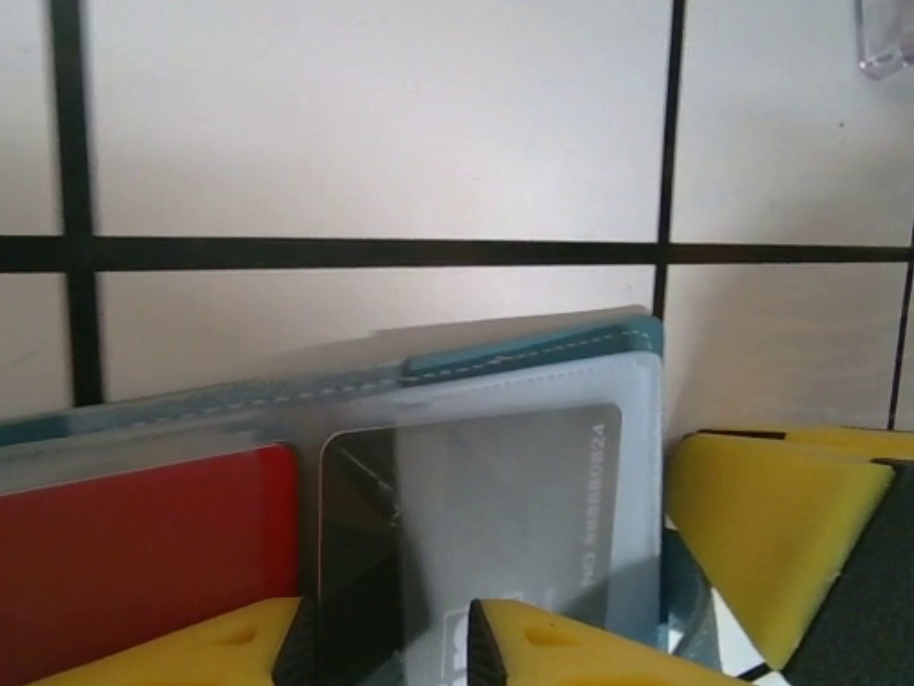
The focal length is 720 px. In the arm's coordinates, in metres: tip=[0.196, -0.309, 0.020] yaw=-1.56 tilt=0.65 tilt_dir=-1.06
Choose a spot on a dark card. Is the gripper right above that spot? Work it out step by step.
Dark card: pixel (513, 493)
Where the gripper would land: (374, 616)
Offset right in the picture ≈ 0.024 m
Offset up in the picture ≈ 0.013 m
Picture right, in the arm's axes = (cos(yaw), sin(yaw)) = (cos(-1.56), sin(-1.56)) = (0.011, -1.000)
Picture up, in the arm's axes = (-sin(yaw), cos(yaw)) = (1.000, 0.011)
Move = offset right · picture right + offset up · picture up = 0.024 · (0.011, -1.000) + 0.013 · (1.000, 0.011) = (0.013, -0.024) m
New position = tip + move = (0.196, -0.309) + (0.013, -0.024) = (0.209, -0.333) m
Length of the move = √(0.013² + (-0.024)²) = 0.027 m
Lined up (within 0.02 m)? 0.027 ≥ 0.02, so no
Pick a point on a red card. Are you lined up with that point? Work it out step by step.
Red card: pixel (78, 538)
Where the gripper would land: (374, 616)
Offset right in the picture ≈ -0.036 m
Offset up in the picture ≈ 0.018 m
Picture right, in the arm's axes = (cos(yaw), sin(yaw)) = (cos(-1.56), sin(-1.56)) = (0.011, -1.000)
Picture up, in the arm's axes = (-sin(yaw), cos(yaw)) = (1.000, 0.011)
Move = offset right · picture right + offset up · picture up = -0.036 · (0.011, -1.000) + 0.018 · (1.000, 0.011) = (0.018, 0.036) m
New position = tip + move = (0.196, -0.309) + (0.018, 0.036) = (0.214, -0.273) m
Length of the move = √(0.018² + 0.036²) = 0.040 m
Lined up (within 0.02 m)? 0.040 ≥ 0.02, so no
